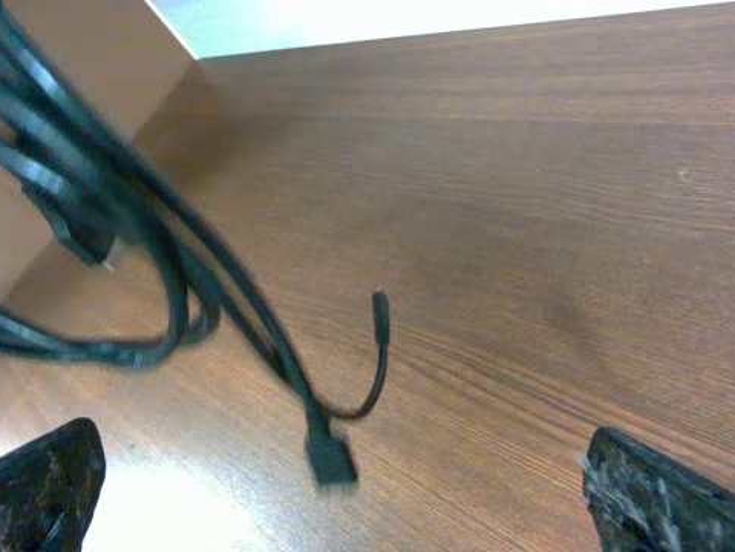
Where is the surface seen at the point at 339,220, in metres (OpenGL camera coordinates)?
(-0.031, 0.060, -0.538)

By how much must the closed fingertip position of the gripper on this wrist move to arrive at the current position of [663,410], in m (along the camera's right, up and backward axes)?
(0.184, -0.047, -0.213)

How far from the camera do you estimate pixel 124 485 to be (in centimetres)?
47.7

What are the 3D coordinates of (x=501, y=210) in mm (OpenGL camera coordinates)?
(118, 57, -443)

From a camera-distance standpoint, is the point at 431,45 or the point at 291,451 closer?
the point at 291,451

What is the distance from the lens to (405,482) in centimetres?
35.6

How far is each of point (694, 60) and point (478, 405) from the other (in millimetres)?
349

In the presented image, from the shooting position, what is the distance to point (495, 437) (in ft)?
1.13

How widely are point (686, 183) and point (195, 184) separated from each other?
0.61 m

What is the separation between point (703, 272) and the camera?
33.9 cm

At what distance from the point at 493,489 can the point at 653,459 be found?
0.899 feet

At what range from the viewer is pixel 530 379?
0.35 m

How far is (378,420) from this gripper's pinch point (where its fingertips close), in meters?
0.31

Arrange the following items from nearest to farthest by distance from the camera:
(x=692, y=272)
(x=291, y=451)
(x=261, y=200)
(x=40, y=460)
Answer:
(x=40, y=460) < (x=692, y=272) < (x=291, y=451) < (x=261, y=200)

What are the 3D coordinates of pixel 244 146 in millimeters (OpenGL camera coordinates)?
(-180, 189, -717)

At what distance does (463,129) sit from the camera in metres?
0.52

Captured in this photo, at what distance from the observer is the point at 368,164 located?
1.847ft

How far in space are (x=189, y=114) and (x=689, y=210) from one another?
783mm

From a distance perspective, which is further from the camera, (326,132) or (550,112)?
(326,132)

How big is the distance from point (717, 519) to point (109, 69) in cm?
104.6

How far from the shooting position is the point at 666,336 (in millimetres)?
329

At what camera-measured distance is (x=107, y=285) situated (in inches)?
27.21

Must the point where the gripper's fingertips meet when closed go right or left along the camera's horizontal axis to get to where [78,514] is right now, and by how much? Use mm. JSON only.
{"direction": "left", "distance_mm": 47}

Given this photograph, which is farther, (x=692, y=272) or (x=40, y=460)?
(x=692, y=272)

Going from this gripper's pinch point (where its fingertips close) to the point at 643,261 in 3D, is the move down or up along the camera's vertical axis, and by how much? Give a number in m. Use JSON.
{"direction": "up", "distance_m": 0.045}

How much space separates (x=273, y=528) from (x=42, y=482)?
0.35m

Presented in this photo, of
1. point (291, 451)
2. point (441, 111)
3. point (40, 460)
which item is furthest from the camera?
point (441, 111)
